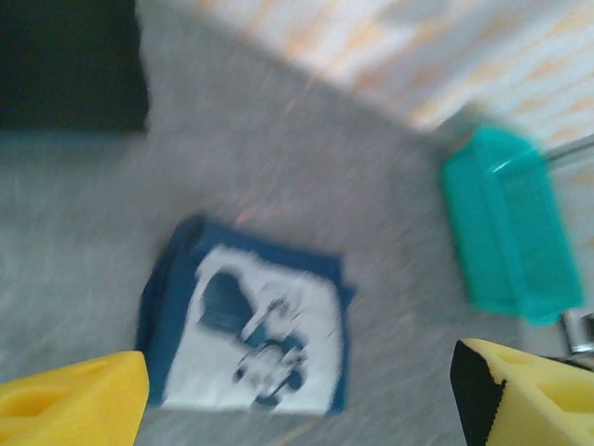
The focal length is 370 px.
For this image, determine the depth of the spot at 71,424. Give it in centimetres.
6.5

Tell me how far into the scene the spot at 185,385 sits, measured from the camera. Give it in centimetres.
33.5

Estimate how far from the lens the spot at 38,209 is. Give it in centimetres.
33.6

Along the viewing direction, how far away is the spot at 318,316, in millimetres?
430

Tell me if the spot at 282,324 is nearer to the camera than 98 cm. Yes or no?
Yes

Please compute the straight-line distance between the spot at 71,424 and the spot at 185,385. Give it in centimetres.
29.9

